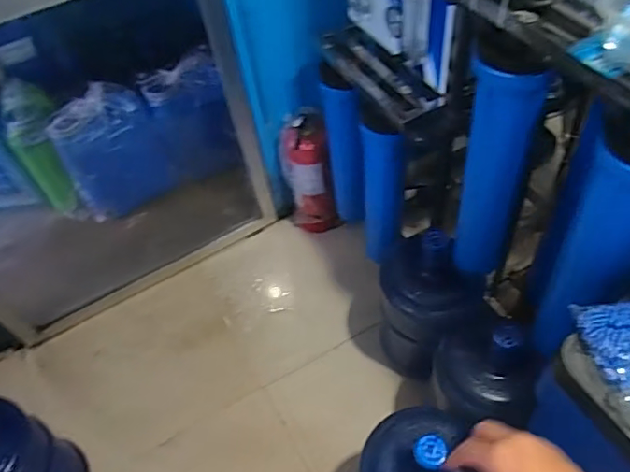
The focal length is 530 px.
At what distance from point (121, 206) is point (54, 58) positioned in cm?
60.7

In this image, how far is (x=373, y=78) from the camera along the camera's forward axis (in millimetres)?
1238

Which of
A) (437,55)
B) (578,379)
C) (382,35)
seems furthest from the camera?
(382,35)

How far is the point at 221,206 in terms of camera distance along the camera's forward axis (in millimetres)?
2142

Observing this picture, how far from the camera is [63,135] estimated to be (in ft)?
5.956

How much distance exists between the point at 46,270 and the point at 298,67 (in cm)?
107.2

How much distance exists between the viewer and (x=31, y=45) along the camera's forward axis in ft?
6.564

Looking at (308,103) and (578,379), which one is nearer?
(578,379)

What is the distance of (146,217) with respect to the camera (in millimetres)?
2078

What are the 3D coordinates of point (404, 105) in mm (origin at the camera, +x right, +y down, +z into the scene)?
(199, -290, 1170)

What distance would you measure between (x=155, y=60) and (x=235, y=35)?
2.927ft

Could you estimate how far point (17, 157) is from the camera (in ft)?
6.130

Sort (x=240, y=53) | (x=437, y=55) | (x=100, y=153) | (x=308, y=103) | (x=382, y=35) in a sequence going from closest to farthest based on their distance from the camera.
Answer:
1. (x=437, y=55)
2. (x=382, y=35)
3. (x=240, y=53)
4. (x=308, y=103)
5. (x=100, y=153)

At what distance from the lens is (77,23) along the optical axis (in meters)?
2.000

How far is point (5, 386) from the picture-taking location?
1.643m

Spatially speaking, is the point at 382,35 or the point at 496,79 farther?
the point at 382,35

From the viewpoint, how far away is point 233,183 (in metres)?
2.169

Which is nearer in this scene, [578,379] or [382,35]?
[578,379]

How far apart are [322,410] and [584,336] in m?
0.957

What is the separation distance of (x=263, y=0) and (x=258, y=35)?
8.8 centimetres

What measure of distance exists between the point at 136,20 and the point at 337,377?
1505mm

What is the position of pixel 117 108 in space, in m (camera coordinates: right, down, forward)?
(-0.684, -0.440, 1.870)

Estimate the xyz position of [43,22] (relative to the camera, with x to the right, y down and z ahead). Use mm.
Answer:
(-980, -770, 1969)
